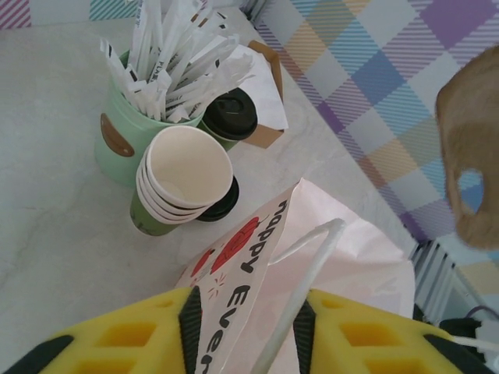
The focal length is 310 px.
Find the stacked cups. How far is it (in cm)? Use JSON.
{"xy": [187, 167], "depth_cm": 36.7}
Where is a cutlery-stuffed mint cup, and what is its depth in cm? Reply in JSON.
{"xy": [125, 140], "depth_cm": 33.8}
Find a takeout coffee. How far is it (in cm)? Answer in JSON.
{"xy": [230, 117], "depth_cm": 40.1}
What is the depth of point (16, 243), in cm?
33.5
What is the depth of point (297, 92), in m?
0.71
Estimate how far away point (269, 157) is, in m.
0.58
